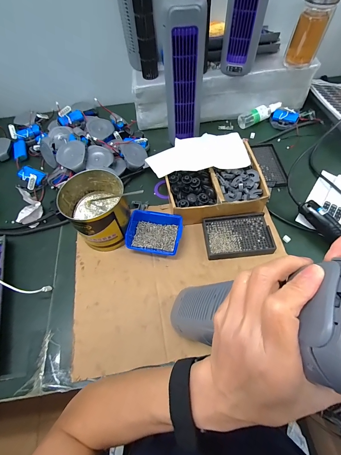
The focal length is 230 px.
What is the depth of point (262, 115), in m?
0.650
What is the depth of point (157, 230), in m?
0.463
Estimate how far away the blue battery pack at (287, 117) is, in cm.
67.8
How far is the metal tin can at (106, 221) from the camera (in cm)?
47.4
